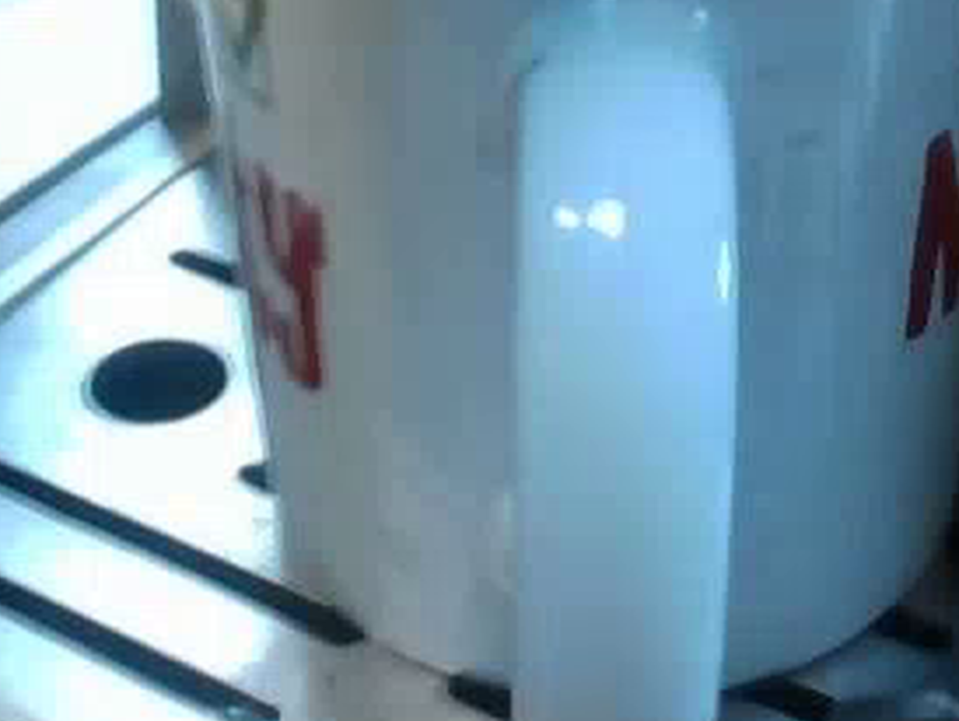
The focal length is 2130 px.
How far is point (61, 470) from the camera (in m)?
0.255
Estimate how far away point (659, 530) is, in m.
0.150
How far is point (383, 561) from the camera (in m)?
0.220
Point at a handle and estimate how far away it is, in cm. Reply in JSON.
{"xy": [628, 222], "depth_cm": 14.9}
